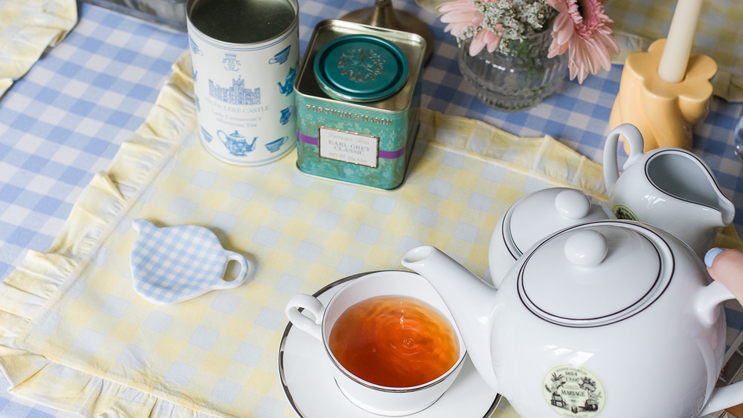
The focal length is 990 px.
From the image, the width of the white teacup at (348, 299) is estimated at 9.4 centimetres.
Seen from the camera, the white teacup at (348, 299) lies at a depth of 63.9 centimetres.
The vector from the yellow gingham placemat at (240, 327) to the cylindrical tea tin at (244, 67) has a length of 18.4 centimetres.
